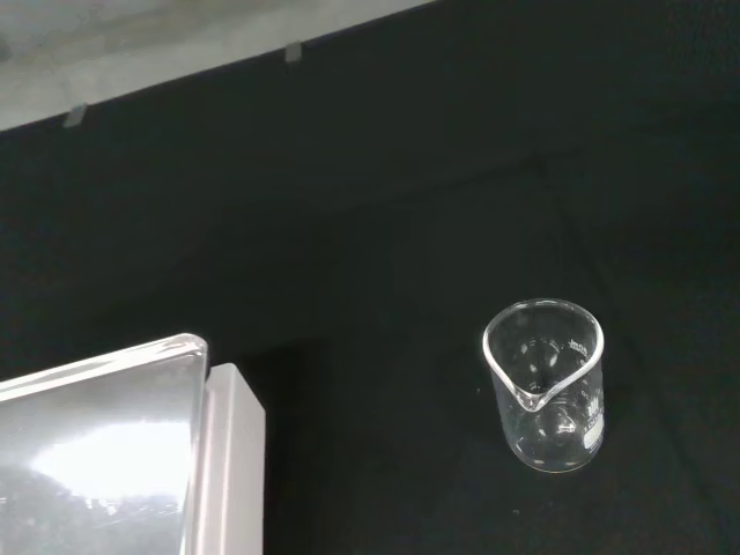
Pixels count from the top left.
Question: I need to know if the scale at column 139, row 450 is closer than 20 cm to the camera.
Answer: no

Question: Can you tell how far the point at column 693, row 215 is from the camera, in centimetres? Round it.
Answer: 46

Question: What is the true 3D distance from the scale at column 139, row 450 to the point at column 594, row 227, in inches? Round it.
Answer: 12

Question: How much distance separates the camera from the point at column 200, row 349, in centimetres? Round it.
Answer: 37

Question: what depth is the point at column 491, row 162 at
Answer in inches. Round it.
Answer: 22

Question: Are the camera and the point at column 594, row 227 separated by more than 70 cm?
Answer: no

